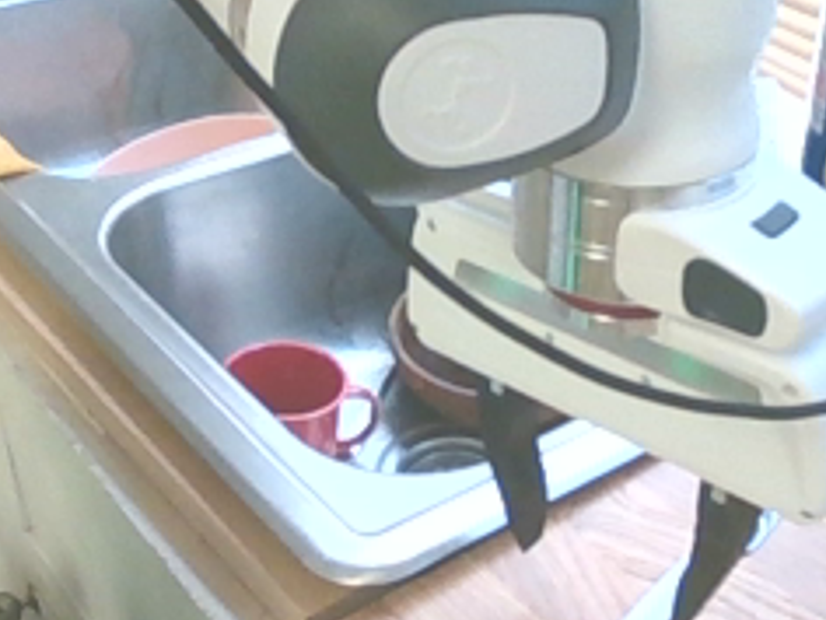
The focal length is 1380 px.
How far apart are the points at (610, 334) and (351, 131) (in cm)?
16.6
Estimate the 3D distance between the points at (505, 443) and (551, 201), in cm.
15.8
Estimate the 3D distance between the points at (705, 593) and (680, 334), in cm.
13.2
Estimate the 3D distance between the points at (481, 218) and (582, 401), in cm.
8.1
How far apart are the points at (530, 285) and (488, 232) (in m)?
0.026
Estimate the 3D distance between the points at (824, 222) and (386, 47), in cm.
17.7
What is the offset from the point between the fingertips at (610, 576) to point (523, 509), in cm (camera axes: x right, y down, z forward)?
-3.8, -2.9, 0.2
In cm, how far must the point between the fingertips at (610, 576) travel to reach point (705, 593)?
6.2
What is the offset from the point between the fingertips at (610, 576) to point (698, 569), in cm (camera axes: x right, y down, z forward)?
2.8, -1.2, -5.7
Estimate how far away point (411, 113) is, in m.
0.387
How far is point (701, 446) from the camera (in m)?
0.509
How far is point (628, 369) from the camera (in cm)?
51.7
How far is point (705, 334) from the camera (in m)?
0.470
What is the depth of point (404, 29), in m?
0.371
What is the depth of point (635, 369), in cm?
51.5
